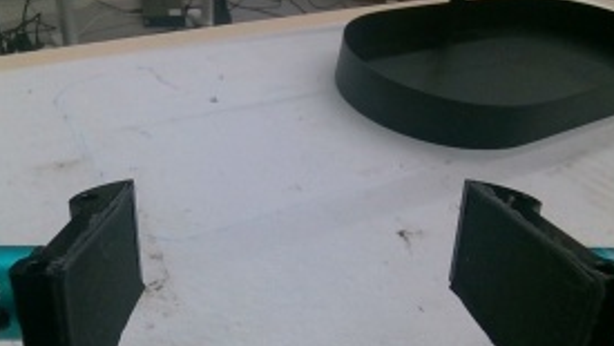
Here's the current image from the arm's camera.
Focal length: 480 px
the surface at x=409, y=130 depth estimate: 30.6 centimetres
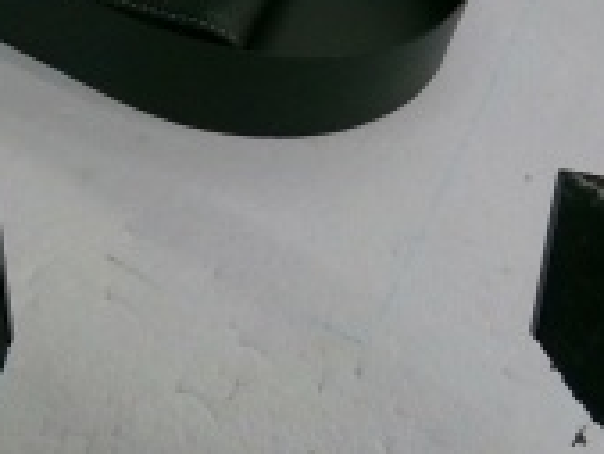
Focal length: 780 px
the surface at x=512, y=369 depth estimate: 19.3 centimetres
